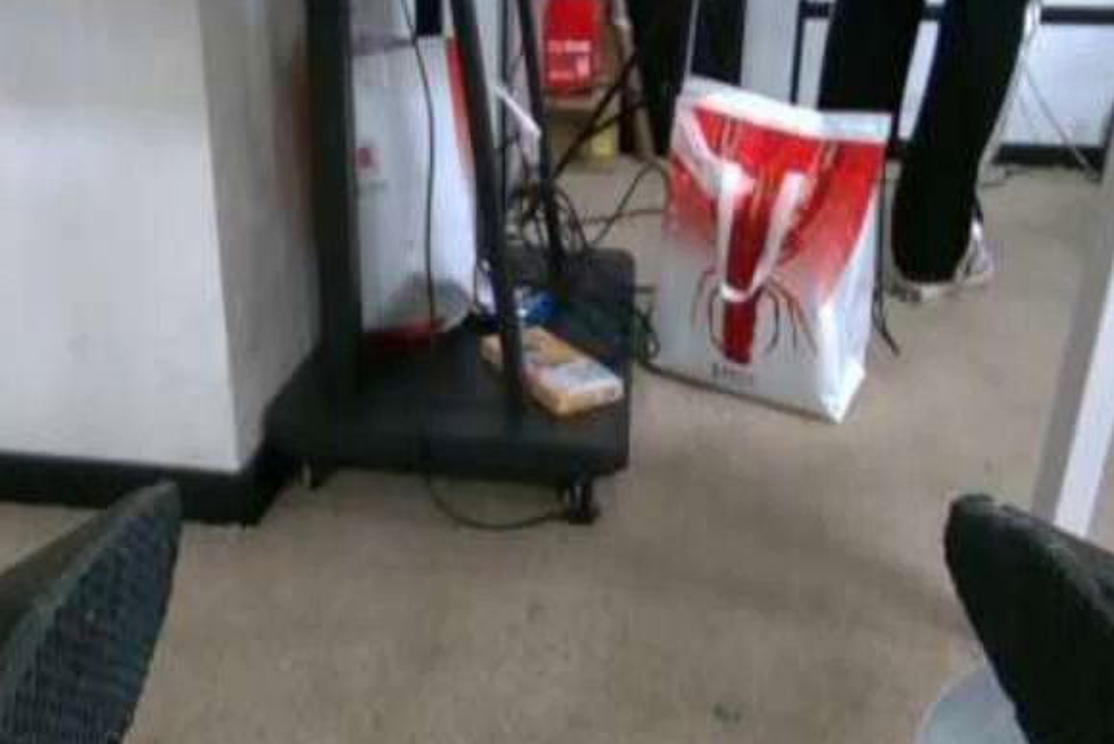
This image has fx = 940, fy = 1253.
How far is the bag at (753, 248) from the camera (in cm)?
121.9
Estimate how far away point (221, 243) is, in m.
0.934
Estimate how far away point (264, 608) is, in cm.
90.2
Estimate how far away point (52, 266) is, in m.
0.962
